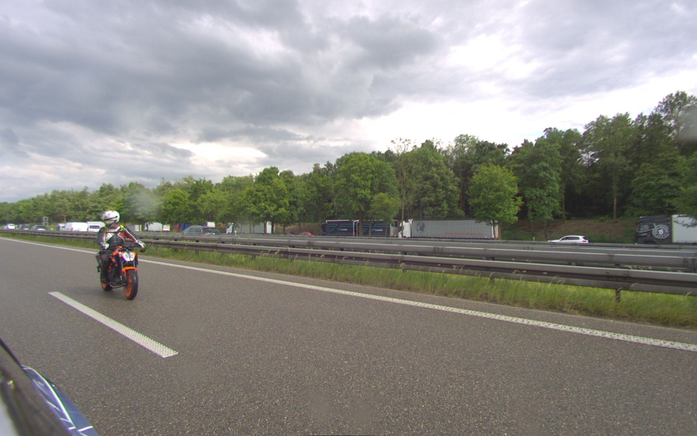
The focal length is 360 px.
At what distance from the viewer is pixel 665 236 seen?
3850cm

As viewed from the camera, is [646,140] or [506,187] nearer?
[506,187]

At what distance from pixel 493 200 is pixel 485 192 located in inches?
46.5

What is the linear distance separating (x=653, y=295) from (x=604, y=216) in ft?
256

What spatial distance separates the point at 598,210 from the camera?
7357 cm

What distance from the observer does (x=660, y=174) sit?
47.5m

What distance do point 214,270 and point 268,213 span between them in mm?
48499

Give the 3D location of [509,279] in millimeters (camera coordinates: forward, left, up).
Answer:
(6802, -3116, -1140)

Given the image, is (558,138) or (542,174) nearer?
(542,174)

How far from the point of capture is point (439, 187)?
63536 millimetres

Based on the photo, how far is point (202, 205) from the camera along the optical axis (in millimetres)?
74089

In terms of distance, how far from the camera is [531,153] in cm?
5697

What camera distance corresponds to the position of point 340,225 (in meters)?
72.9

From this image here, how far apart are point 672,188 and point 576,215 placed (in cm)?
3020

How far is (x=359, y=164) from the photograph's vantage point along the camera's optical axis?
46773 millimetres

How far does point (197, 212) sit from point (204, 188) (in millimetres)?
5167

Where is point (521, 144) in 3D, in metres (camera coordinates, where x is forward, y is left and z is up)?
(71.60, -35.36, 13.86)

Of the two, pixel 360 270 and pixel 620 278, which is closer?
pixel 620 278

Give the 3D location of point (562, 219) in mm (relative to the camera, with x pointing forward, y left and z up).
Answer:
(67731, -41055, -430)

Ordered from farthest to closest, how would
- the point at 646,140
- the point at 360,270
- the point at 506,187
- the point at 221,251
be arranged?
the point at 646,140 > the point at 506,187 > the point at 221,251 > the point at 360,270

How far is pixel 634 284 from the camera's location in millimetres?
5391

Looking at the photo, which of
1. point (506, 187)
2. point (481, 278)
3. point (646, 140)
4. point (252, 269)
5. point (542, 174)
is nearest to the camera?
point (481, 278)

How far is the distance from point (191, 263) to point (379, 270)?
7604mm
